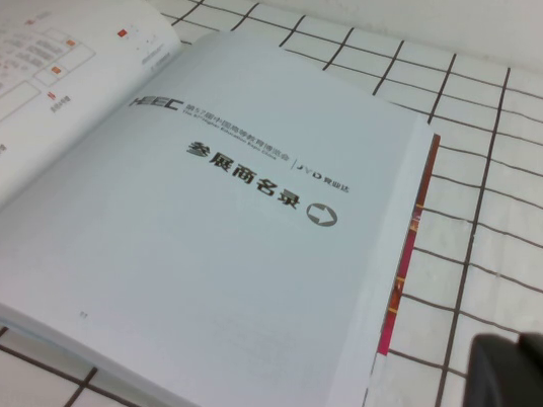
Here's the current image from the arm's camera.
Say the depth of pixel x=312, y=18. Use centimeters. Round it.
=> Its depth is about 58 cm.
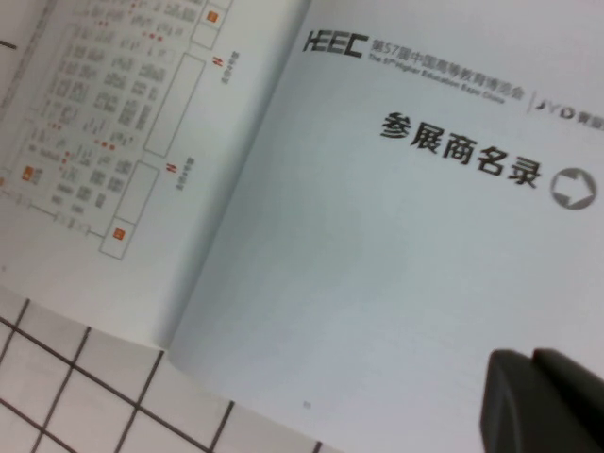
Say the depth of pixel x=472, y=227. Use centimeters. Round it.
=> Its depth is about 26 cm.
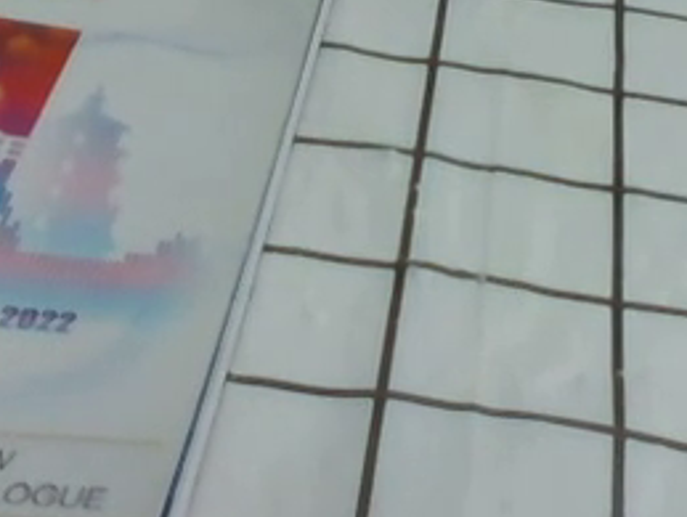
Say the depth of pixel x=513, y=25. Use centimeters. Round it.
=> Its depth is about 42 cm.
